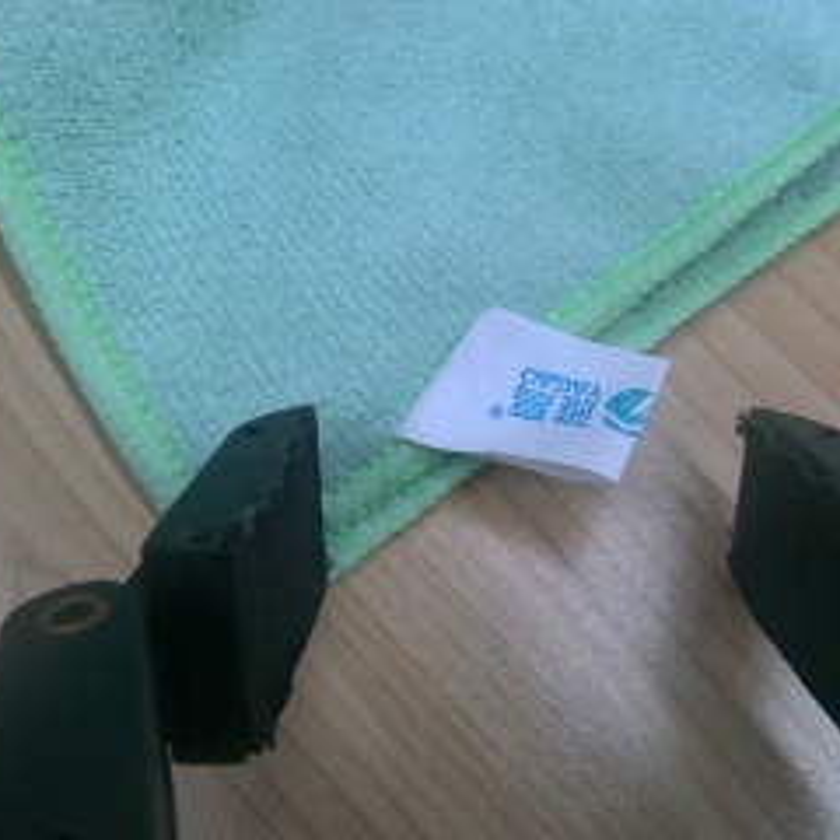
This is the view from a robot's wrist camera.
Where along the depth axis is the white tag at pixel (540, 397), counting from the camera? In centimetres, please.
10 centimetres.

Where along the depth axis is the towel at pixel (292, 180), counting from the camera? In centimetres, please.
13 centimetres.

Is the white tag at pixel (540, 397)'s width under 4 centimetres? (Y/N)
Y.

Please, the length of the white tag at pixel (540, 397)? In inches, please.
1 inch.

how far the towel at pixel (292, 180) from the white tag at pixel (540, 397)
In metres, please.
0.06 metres.

